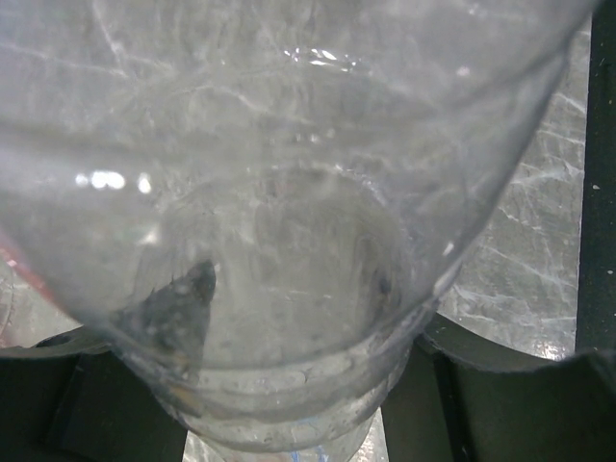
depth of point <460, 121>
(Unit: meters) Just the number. 0.267
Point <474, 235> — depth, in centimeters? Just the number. 25.7
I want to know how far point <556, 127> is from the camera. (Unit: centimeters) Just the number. 24.1
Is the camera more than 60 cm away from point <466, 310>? No.
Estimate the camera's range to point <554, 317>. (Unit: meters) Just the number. 0.226
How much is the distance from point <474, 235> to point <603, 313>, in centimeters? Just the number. 8.5
